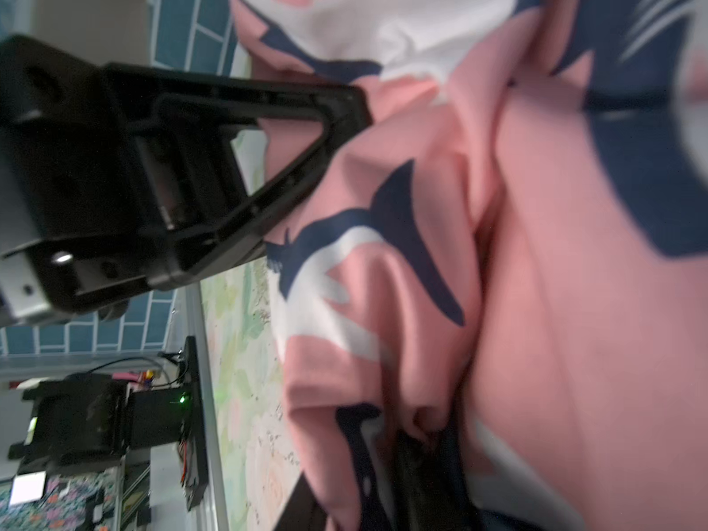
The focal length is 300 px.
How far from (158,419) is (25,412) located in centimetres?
11.5

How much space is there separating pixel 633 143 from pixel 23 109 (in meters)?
0.128

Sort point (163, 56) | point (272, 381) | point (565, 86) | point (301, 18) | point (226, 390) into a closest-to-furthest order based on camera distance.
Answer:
point (565, 86), point (301, 18), point (272, 381), point (226, 390), point (163, 56)

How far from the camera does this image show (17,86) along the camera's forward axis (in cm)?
7.1

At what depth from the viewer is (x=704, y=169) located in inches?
1.83

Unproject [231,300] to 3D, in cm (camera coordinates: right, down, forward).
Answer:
(-12.4, 3.4, 30.1)

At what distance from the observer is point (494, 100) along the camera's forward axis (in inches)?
2.45

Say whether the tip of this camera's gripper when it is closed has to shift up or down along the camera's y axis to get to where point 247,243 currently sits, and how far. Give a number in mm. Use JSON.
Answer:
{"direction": "up", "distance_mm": 60}

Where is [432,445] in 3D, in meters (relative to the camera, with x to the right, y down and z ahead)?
(0.022, 0.047, 0.082)

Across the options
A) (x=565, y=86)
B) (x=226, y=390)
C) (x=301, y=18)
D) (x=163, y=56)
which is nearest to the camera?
(x=565, y=86)

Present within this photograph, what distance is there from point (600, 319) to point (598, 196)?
0.067 ft

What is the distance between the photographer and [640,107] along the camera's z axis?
0.053 metres

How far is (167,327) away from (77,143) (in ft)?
2.275

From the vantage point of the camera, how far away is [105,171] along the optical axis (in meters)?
0.092

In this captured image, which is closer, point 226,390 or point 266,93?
point 266,93

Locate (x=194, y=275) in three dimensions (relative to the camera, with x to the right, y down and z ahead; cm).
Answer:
(-5.8, 0.3, 10.8)

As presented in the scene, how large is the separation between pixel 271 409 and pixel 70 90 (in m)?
0.183

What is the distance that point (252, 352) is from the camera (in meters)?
0.242

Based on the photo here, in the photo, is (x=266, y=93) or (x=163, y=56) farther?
(x=163, y=56)

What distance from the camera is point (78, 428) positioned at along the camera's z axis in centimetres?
30.3

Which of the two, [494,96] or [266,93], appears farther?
[266,93]

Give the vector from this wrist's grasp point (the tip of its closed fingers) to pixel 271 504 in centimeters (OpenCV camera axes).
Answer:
(-5.4, 9.0, 9.3)

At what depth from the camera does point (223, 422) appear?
0.940 ft

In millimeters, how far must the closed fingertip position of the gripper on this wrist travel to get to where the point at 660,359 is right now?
77

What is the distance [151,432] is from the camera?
1.144 feet

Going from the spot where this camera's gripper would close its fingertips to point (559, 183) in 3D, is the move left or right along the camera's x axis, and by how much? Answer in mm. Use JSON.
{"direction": "right", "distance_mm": 36}

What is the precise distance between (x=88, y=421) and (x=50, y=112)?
14.26 inches
